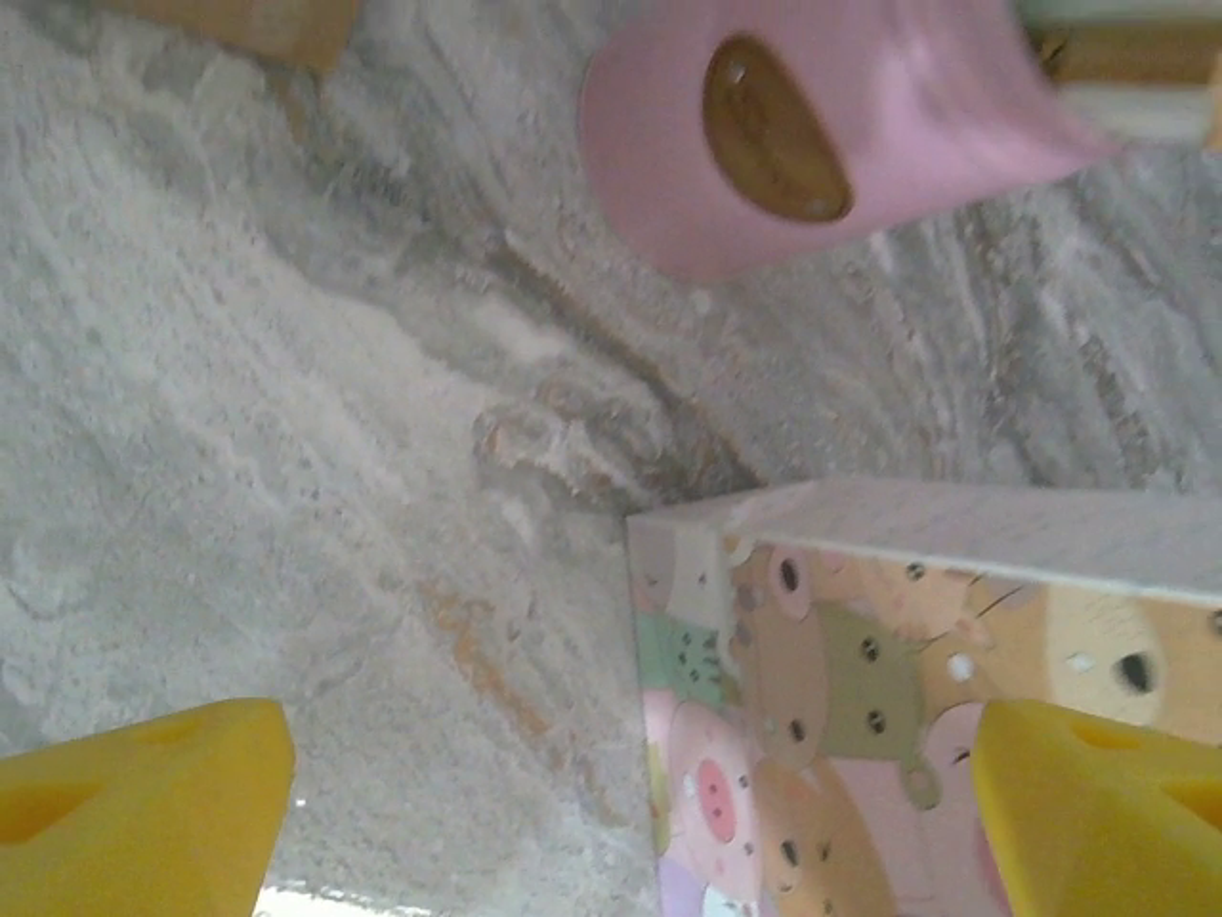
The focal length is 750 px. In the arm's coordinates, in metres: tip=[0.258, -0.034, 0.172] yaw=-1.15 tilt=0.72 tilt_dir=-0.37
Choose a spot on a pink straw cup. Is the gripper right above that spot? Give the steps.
Pink straw cup: pixel (760, 132)
Where the gripper would land: (350, 590)
Error right in the picture ≈ 0.088 m
Error up in the picture ≈ 0.130 m
Picture right, in the arm's axes = (cos(yaw), sin(yaw)) = (cos(-1.15), sin(-1.15)) = (0.408, -0.913)
Picture up, in the arm's axes = (-sin(yaw), cos(yaw)) = (0.913, 0.408)
Move = error right * picture right + error up * picture up = 0.088 * (0.408, -0.913) + 0.130 * (0.913, 0.408) = (0.155, -0.027) m
Goal = tip + move = (0.258, -0.034) + (0.155, -0.027) = (0.413, -0.061) m
Length of the move = sqrt(0.155^2 + (-0.027)^2) = 0.157 m
Lined up (within 0.02 m)? 0.157 >= 0.02, so no
